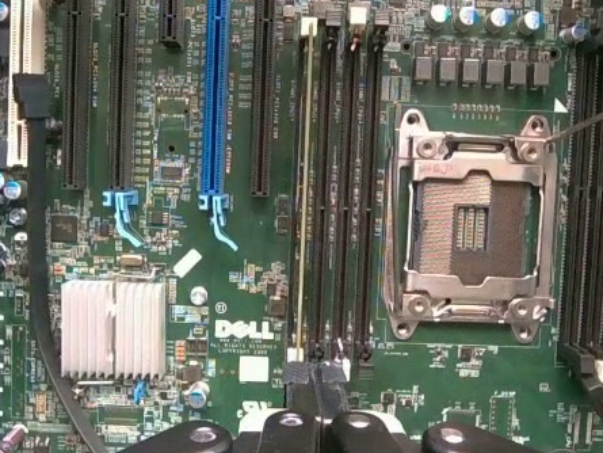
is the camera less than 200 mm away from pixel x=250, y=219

no

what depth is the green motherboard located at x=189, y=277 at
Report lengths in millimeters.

I'd say 241 mm.

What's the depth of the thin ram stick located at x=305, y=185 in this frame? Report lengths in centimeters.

The depth is 23.5 cm.

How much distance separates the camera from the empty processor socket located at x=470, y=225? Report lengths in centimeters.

About 24.2 cm from the camera.

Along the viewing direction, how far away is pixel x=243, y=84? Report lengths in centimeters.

Maybe 23.5 cm.

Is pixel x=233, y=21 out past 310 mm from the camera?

no

